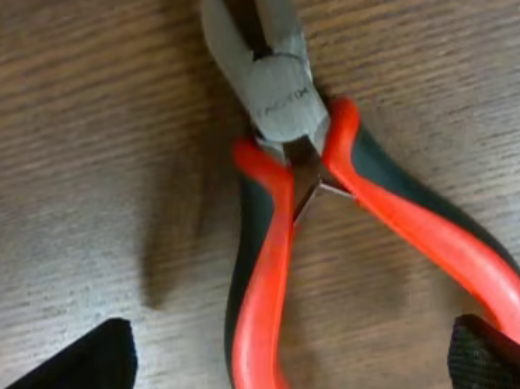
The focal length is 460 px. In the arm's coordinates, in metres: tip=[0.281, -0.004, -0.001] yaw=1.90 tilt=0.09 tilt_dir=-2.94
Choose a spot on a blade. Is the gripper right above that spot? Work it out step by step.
Blade: pixel (233, 58)
Spot straight below the gripper: (290, 306)
Gap right in the picture ≈ -0.010 m
Gap up in the picture ≈ 0.057 m
Picture right, in the arm's axes = (cos(yaw), sin(yaw)) = (cos(1.90), sin(1.90)) = (-0.323, 0.946)
Picture up, in the arm's axes = (-sin(yaw), cos(yaw)) = (-0.946, -0.323)
Move = gap right × picture right + gap up × picture up = -0.010 × (-0.323, 0.946) + 0.057 × (-0.946, -0.323) = (-0.051, -0.028) m
New position = tip + move = (0.281, -0.004) + (-0.051, -0.028) = (0.230, -0.032) m
Distance to move = √((-0.051)² + (-0.028)²) = 0.058 m
Lined up (within 0.02 m)? 0.058 ≥ 0.02, so no
